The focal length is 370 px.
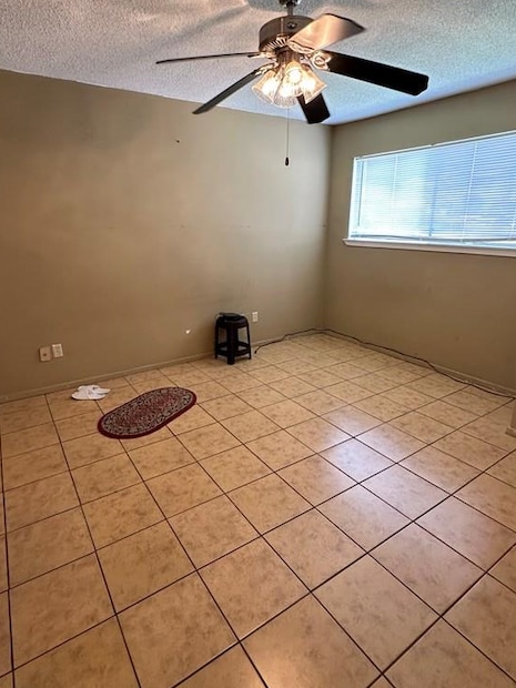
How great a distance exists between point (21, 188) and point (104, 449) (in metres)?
1.99

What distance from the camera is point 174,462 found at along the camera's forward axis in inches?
89.2

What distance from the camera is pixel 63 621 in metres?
1.39

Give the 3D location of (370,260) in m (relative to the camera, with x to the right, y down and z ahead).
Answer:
(1.22, -0.94, 4.05)

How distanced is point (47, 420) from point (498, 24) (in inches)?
145

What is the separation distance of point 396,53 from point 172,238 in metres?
2.17

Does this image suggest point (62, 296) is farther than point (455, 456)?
Yes

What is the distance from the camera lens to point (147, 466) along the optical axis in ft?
7.28

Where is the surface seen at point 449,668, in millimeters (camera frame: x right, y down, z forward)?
(625, 1059, 1320)

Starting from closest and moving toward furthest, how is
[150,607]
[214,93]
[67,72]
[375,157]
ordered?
[150,607] < [67,72] < [214,93] < [375,157]

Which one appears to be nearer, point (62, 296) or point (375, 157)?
point (62, 296)

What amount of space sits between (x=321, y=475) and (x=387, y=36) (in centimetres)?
254

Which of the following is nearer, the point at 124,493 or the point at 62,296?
the point at 124,493

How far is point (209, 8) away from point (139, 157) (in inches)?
60.2

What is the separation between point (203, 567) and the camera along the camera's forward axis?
161cm

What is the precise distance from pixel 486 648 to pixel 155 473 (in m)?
1.62

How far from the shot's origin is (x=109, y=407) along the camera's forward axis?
9.42 feet

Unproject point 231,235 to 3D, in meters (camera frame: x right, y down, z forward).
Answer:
(-0.28, -1.12, 3.69)

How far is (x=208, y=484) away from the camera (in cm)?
209

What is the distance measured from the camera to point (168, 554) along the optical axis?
1.67m

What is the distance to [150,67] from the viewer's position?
233cm

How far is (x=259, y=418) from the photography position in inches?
109

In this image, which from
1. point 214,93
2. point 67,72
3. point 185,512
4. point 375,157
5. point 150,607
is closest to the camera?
point 150,607
